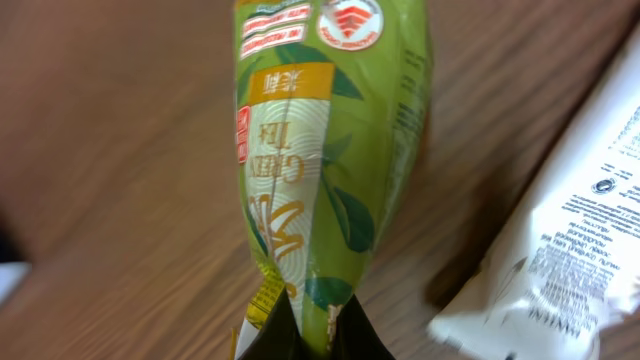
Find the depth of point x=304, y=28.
3 in.
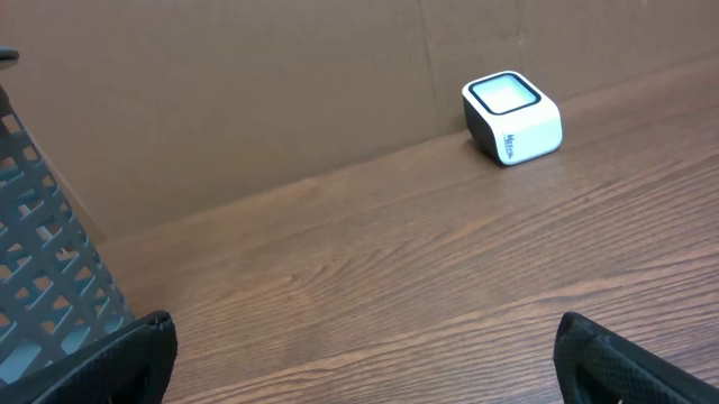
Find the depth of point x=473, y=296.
12 in.
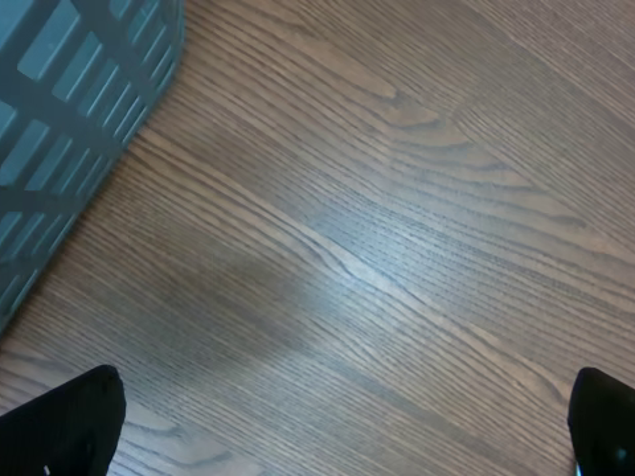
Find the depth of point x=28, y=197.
7 in.
